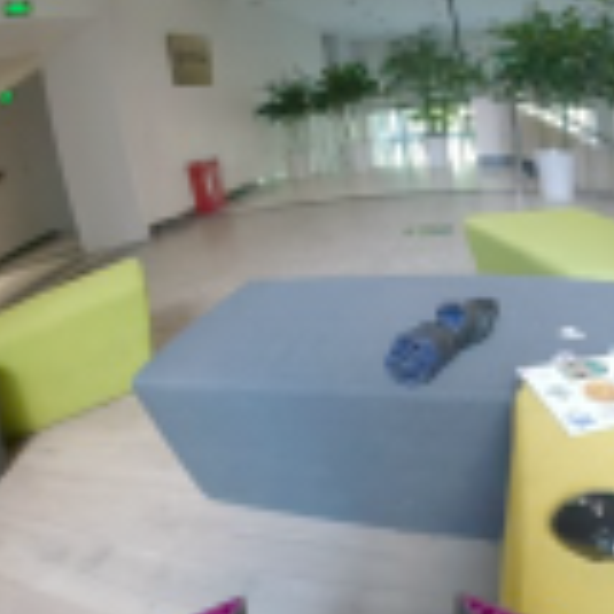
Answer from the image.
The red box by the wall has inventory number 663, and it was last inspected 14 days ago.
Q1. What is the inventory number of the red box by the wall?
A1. 663

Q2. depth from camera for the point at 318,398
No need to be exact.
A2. 0.7 m

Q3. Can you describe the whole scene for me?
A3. This is a bright indoor lounge or lobby with angular padded furniture in blue-grey, lime green and yellow on a pale floor. A dark blue and black object rests on the blue-grey piece, and a printed sheet and a shiny black object are on the yellow one. Leafy green plants, a pale wall with a sign and a red box are in the background.

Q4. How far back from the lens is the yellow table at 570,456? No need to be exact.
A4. 0.4 m

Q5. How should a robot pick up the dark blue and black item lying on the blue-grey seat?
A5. Grip it gently around its narrower middle and lift it straight up.

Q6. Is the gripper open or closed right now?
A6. It looks open.

